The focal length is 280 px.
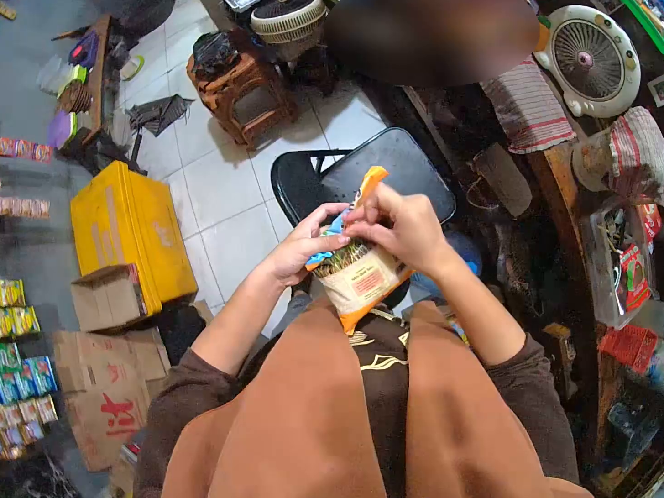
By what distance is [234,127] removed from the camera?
3.589ft

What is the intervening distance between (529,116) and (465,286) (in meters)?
0.461

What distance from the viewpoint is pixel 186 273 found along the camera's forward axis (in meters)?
1.340

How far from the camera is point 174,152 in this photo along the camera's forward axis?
1464 mm

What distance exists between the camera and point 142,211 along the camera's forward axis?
1090 mm

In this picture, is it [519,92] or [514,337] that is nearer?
[514,337]

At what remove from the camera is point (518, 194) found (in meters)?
0.734

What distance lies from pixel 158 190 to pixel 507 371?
1.573 metres

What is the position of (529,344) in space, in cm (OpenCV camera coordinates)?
(25.7, 12.4, 28.5)

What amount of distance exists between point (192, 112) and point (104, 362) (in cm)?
148.3

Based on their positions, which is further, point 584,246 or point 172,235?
point 172,235

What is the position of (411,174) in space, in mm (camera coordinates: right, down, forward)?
(276, -260, 928)

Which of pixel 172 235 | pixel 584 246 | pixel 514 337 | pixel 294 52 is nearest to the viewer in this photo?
pixel 514 337

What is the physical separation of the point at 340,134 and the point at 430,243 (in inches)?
50.69

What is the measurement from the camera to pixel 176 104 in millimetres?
1449

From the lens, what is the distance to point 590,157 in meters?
0.362

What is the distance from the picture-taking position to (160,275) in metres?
1.093

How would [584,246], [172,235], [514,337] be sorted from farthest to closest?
[172,235]
[584,246]
[514,337]

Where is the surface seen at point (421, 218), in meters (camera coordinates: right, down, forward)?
(0.087, -0.030, 0.266)

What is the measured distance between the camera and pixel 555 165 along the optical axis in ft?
1.448

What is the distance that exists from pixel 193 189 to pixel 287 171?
3.571 feet

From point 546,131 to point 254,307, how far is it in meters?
0.666
